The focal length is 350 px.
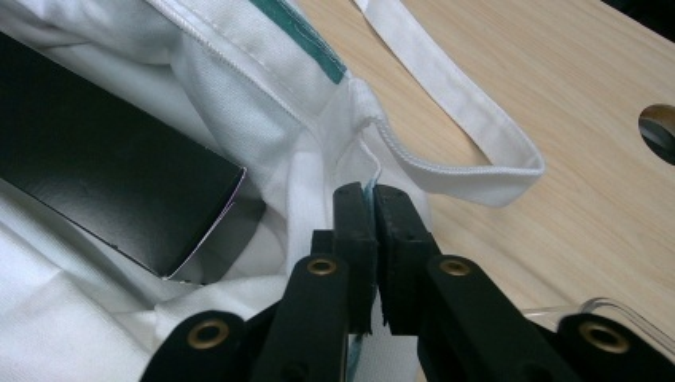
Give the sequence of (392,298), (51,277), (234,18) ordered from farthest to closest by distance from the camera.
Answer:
(51,277)
(234,18)
(392,298)

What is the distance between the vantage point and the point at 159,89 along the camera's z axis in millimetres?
203

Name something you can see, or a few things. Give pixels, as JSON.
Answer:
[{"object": "white fabric", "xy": [319, 159]}]

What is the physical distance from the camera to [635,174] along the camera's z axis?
0.22m

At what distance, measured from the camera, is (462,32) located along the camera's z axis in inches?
9.76

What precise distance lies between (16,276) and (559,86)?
0.32 metres

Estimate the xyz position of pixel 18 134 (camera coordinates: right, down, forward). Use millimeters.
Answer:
(-119, -22, 129)

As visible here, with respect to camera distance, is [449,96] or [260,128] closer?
[260,128]

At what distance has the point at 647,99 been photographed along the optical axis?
0.24 m

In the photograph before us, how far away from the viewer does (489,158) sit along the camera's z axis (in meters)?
0.21

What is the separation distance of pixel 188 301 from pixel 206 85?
92mm

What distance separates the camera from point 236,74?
138 millimetres

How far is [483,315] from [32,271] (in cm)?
18.1

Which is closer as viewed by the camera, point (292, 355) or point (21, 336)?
point (292, 355)

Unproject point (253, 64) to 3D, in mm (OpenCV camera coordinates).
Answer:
(-30, -47, 127)

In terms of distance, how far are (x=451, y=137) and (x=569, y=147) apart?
0.256 ft

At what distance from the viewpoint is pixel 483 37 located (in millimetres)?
248

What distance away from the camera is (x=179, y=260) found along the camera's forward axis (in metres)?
0.12
